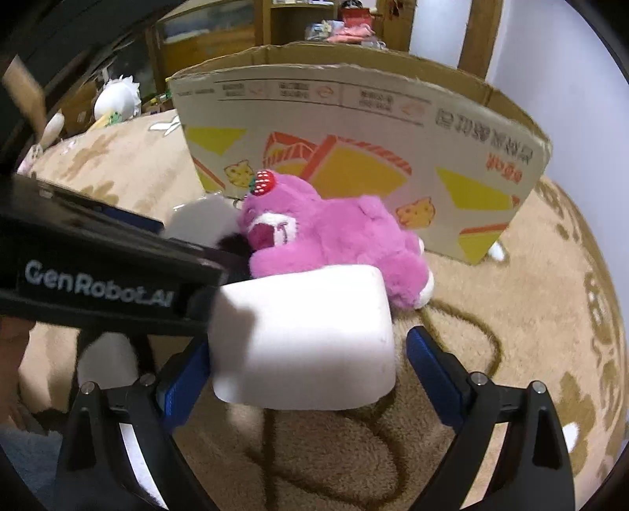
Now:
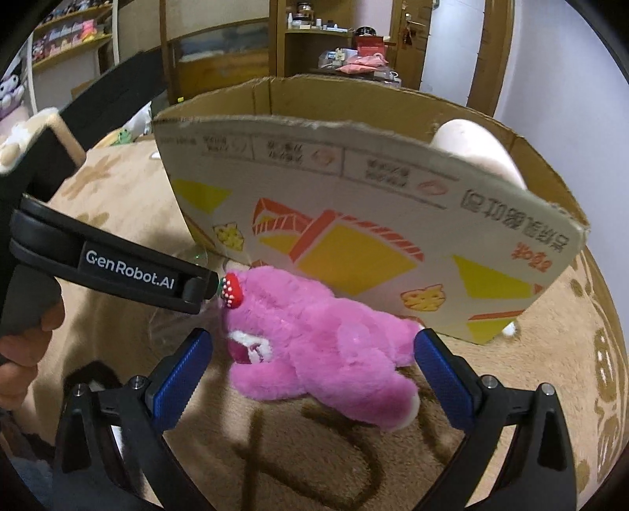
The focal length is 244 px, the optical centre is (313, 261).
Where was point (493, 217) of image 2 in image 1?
[463, 132]
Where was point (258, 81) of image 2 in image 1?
[256, 48]
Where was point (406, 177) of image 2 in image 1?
[391, 102]
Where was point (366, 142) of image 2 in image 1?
[359, 78]
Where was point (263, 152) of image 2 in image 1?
[275, 92]
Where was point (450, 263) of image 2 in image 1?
[434, 175]
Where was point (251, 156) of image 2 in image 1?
[265, 96]
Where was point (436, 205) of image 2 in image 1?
[416, 123]
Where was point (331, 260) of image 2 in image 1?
[334, 182]
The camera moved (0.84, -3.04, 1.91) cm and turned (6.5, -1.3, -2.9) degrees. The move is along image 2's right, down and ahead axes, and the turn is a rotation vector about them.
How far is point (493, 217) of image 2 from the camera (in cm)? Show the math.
In image 1: (463, 132)
Lens distortion: too large to triangulate
Estimated depth: about 7.1 cm
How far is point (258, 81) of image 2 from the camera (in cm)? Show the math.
In image 1: (256, 48)
Lens distortion: too large to triangulate
Estimated depth: about 17.7 cm
